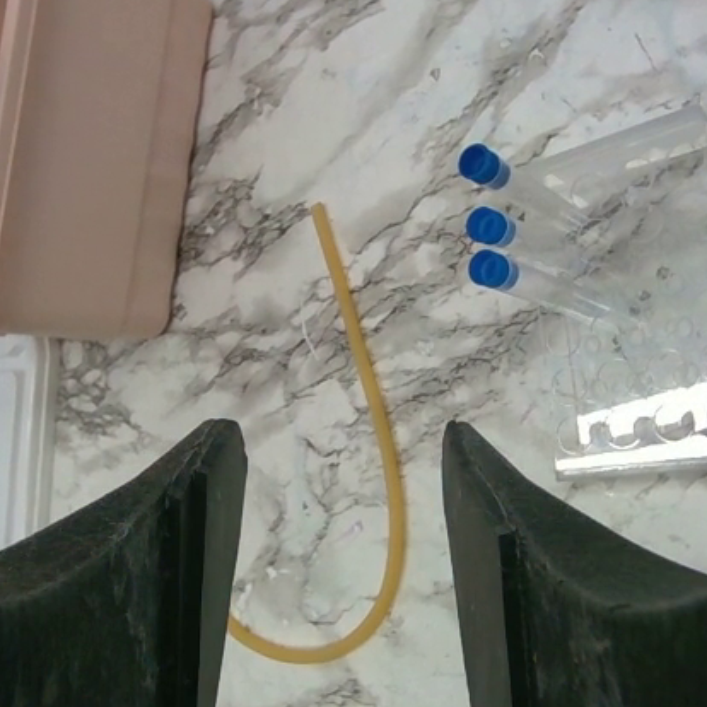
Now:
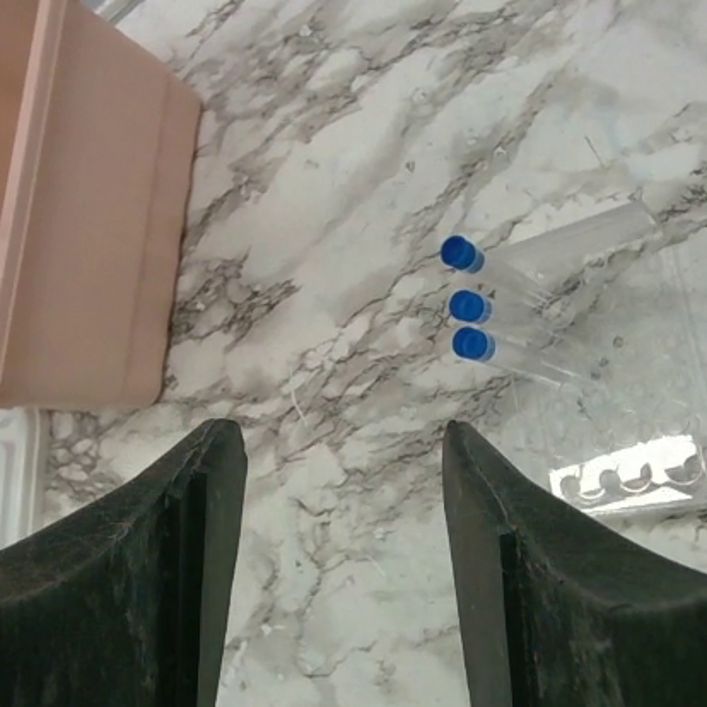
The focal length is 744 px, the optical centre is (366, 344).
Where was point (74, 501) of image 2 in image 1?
[83, 433]
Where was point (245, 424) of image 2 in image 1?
[253, 358]
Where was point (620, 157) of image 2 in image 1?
[676, 58]
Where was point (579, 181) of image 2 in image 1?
[626, 87]
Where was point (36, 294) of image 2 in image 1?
[28, 213]
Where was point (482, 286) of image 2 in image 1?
[510, 207]
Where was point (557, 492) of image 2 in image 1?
[585, 440]
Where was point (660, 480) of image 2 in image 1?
[704, 430]
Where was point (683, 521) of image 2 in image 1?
out of view
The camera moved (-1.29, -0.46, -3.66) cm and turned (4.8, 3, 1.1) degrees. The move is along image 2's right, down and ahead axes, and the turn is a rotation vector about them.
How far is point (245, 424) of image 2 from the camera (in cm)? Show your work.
In image 1: (253, 358)
Lens distortion: small
With the camera's turn undone = (253, 358) rotated by (-4.8, -3, -1.1) degrees = (213, 424)
Shift in x = 213 - 245 = -32 px
Pixels from centre = 213 - 366 = -153 px
Depth = (focal length * move right - pixels from centre * move ahead) / shift = (744 * (-1.29) - (-153) * (-3.66)) / (-32) = (-959.76 - 559.98) / (-32) = -1519.74 / (-32) = 47.5 cm
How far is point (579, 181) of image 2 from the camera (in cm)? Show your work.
In image 1: (626, 87)
Lens distortion: small
With the camera's turn undone = (626, 87) rotated by (-4.8, -3, -1.1) degrees = (573, 154)
Shift in y = 154 - 181 = -27 px
Pixels from centre = 154 - 344 = -190 px
Depth = (focal length * move down - pixels from centre * move ahead) / shift = (744 * (-0.46) - (-190) * (-3.66)) / (-27) = (-342.24 - 695.4) / (-27) = -1037.64 / (-27) = 38.4 cm
